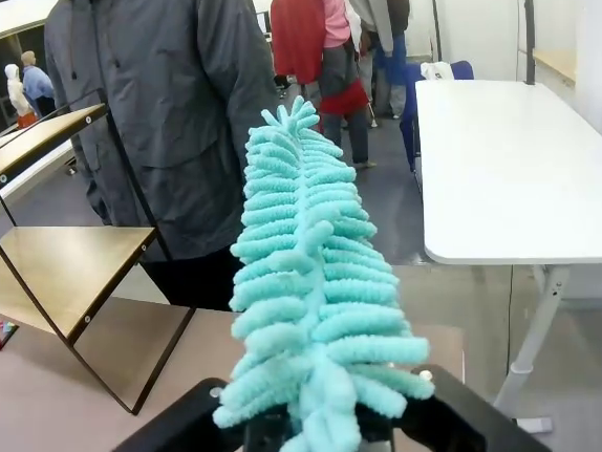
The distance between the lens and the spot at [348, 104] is 224.1 centimeters.
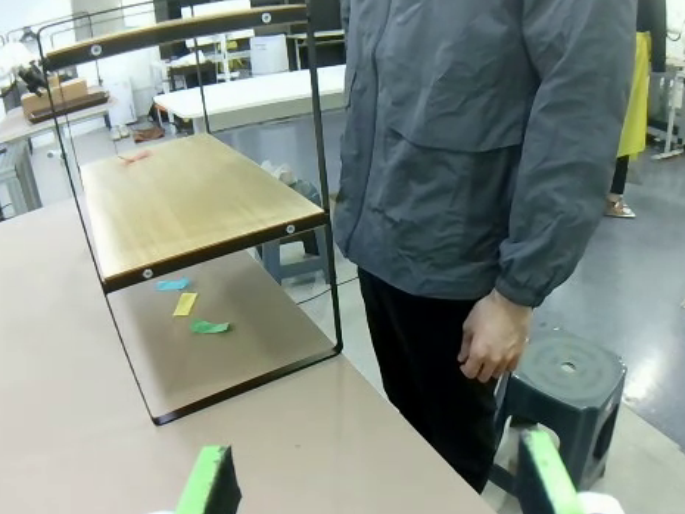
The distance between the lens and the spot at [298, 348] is 57.0 centimeters.
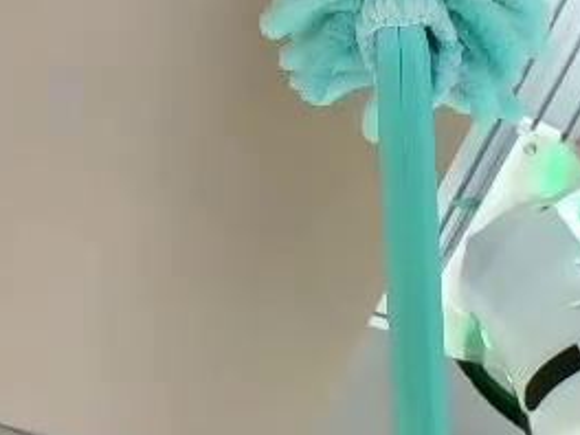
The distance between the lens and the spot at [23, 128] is 47.5 centimeters.
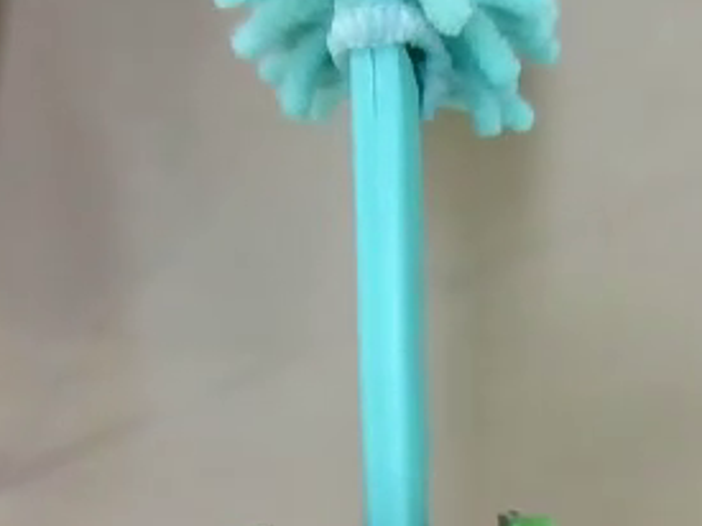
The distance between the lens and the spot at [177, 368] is 44.6 centimeters.
